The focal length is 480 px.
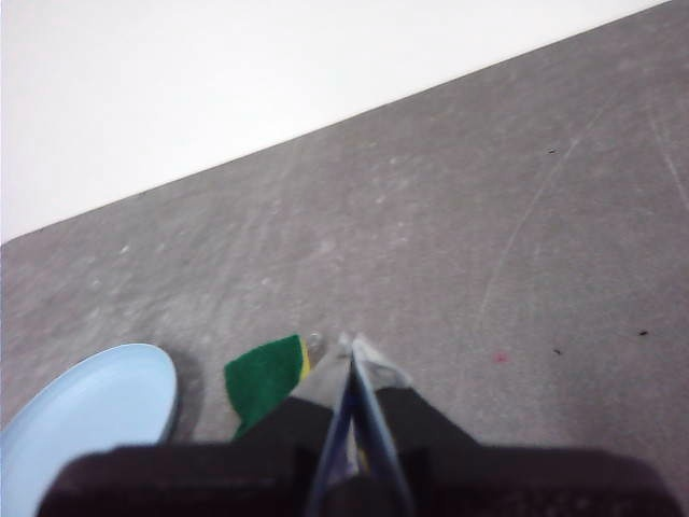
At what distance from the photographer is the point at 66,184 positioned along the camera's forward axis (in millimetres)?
912

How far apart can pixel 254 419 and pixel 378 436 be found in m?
0.309

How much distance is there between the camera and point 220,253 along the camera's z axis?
607 millimetres

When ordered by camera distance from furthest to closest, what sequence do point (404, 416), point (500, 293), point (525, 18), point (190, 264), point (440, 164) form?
point (525, 18)
point (190, 264)
point (440, 164)
point (500, 293)
point (404, 416)

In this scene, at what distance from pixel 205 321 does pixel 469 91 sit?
472mm

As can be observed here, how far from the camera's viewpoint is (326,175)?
2.165 ft

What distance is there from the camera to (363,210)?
21.79 inches

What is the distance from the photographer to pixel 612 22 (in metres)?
0.669

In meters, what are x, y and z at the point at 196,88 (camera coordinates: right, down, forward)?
(-0.251, -0.270, 0.780)

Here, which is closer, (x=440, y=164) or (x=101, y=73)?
(x=440, y=164)

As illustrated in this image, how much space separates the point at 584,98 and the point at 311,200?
0.338 meters

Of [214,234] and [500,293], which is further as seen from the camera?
[214,234]

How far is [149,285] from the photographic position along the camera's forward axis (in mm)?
617

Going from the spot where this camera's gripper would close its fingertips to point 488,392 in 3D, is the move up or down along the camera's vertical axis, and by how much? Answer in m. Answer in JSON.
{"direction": "down", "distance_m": 0.064}

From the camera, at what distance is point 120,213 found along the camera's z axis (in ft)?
2.829

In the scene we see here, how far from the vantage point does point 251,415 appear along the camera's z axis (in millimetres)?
375

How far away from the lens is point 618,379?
295 millimetres

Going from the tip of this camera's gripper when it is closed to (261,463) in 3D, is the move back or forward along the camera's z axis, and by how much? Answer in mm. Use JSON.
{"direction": "back", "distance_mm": 79}

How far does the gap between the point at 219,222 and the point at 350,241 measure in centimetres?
24.6

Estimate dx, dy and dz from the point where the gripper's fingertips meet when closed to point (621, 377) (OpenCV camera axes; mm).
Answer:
(162, 47, 161)

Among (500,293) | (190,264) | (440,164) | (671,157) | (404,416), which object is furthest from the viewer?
(190,264)

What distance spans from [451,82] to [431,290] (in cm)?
43.6

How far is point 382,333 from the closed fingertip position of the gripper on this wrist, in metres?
0.269

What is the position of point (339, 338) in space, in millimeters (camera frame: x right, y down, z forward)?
(-11, 69, 411)

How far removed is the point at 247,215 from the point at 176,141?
283mm

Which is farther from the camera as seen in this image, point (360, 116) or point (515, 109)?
point (360, 116)

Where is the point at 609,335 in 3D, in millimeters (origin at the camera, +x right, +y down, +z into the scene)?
(167, 51, 318)
